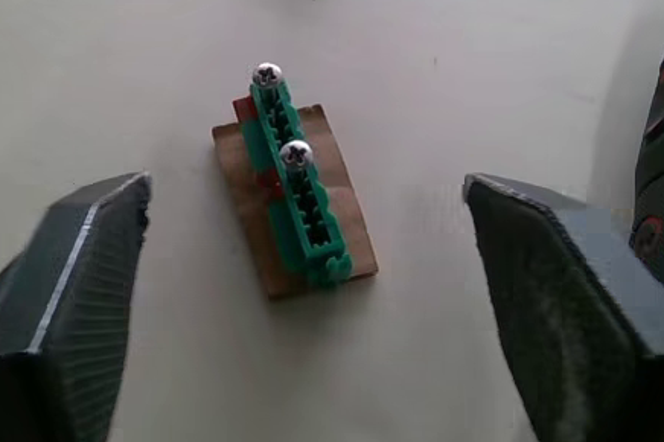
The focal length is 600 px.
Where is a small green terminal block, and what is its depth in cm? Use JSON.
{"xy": [308, 235], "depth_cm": 11.4}
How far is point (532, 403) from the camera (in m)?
0.077
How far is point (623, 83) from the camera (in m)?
0.139
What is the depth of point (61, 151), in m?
0.140
